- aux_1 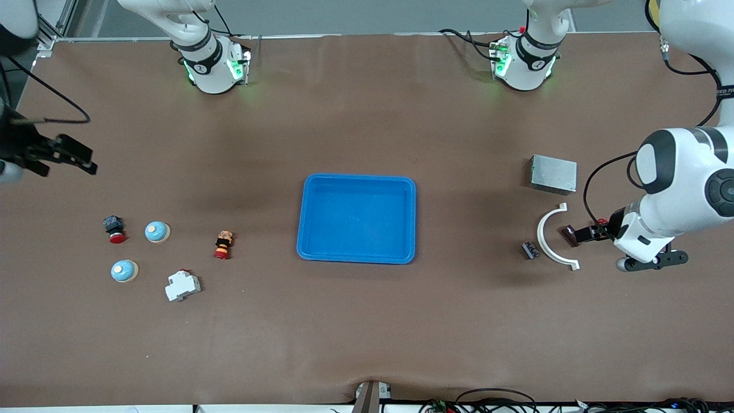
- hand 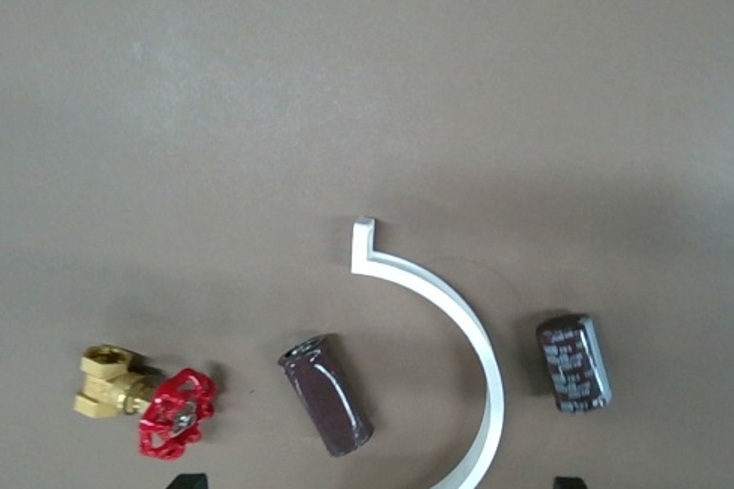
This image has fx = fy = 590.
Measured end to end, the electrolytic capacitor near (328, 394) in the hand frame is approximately 6.5 cm.
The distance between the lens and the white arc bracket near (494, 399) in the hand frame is 31.0 cm.
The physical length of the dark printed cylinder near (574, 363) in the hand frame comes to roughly 5.1 cm.
